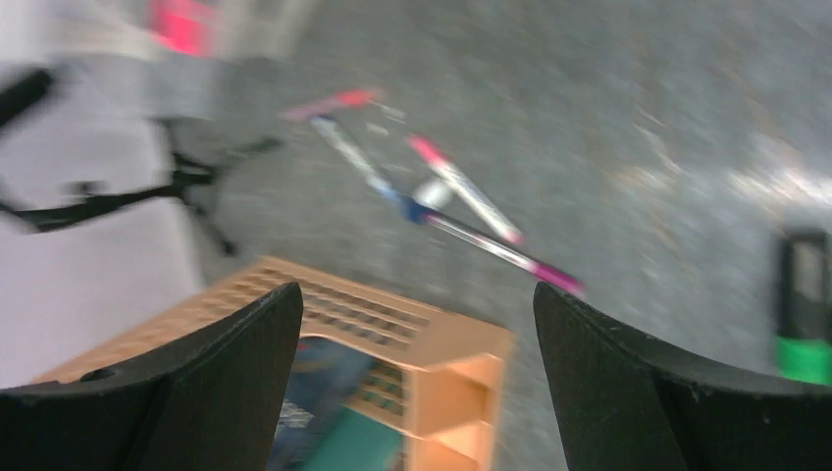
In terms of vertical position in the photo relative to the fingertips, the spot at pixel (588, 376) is further down.
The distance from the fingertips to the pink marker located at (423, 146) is 0.237 metres.
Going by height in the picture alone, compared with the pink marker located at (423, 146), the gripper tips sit lower.
